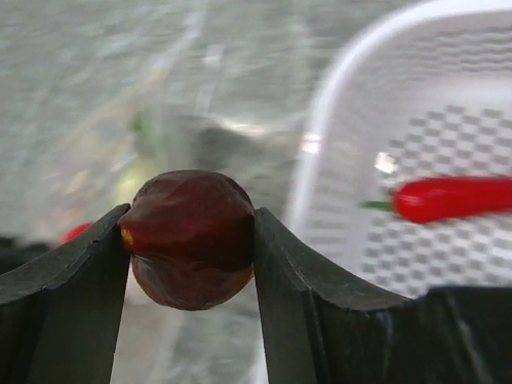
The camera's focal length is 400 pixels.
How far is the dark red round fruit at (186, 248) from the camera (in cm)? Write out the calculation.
Physical span ~ 4.7 cm
Edges: (186, 170), (186, 309)
Apparent span = 309 - 170 = 139 px
Depth = focal length * physical span / apparent span = 400 * 4.7 / 139 = 13.5 cm
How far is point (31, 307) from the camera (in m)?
0.065
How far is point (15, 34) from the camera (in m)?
0.584
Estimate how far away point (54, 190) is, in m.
0.510
